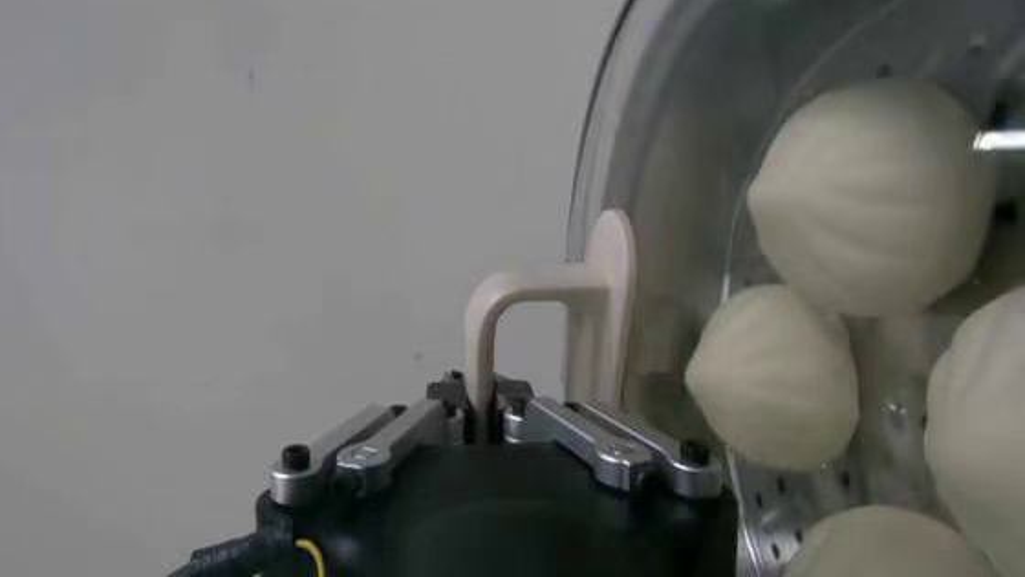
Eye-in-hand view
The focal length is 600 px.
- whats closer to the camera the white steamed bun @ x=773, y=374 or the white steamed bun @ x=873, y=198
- The white steamed bun @ x=873, y=198
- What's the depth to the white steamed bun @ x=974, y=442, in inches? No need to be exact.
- Approximately 5 in
